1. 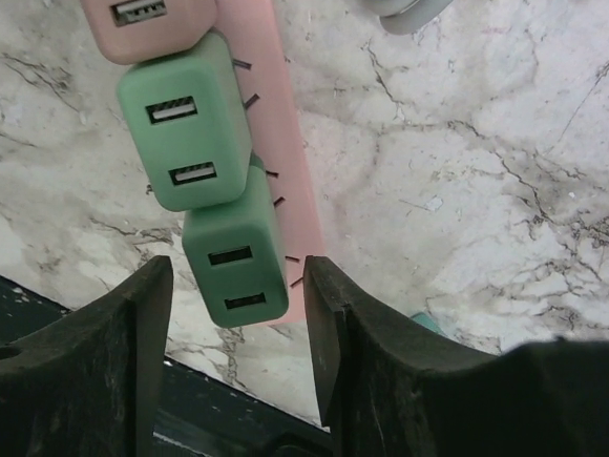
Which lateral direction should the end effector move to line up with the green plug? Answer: Left.
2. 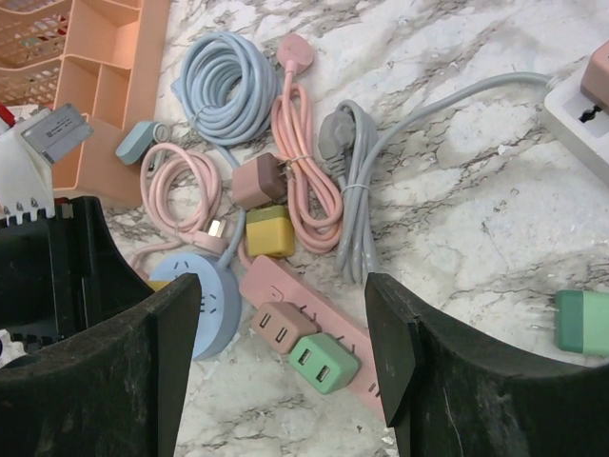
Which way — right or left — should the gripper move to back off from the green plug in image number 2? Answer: Left.
